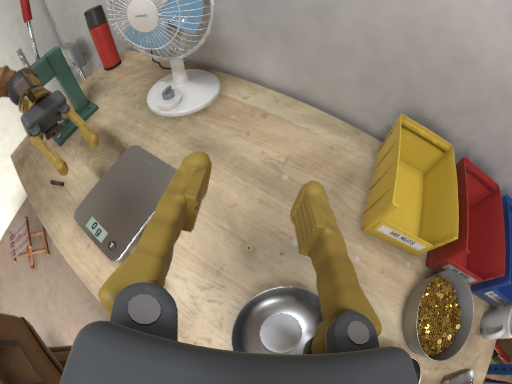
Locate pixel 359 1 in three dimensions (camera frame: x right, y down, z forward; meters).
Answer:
(0.193, -0.354, 0.285)

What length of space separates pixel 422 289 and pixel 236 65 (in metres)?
0.696

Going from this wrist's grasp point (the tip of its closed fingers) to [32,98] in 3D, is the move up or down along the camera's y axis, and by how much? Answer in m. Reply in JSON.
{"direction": "up", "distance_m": 0.145}

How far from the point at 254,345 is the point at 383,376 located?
1.057 ft

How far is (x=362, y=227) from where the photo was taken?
0.391 metres

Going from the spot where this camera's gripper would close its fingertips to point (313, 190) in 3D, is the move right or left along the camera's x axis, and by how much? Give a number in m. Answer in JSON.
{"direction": "right", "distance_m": 0.034}

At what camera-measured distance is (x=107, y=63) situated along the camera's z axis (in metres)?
0.624

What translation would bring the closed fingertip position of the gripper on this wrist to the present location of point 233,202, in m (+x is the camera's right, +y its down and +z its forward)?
(-0.040, 0.022, 0.284)

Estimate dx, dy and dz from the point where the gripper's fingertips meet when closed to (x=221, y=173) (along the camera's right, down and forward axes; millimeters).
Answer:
(-67, -35, 313)

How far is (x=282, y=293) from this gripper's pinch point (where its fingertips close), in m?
0.243

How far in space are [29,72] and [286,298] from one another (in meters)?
0.600

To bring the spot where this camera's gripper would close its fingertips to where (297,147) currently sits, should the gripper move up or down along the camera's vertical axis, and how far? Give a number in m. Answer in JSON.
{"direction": "up", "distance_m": 0.096}

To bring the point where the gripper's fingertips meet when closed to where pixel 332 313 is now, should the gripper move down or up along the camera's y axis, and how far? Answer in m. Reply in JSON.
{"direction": "down", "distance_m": 0.046}

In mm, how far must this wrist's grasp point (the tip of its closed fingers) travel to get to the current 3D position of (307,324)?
287

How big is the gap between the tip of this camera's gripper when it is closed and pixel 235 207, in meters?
0.283

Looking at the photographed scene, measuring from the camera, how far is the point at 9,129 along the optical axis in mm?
887

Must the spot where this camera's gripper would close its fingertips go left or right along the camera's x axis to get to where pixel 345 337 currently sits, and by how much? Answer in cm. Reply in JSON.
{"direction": "right", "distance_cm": 2.9}

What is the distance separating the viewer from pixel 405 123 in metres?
0.394

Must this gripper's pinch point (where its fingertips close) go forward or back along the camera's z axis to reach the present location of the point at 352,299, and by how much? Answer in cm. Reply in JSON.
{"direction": "back", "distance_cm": 6.3}

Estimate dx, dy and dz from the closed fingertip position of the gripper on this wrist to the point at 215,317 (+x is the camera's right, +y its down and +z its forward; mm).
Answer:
(-64, 203, 186)
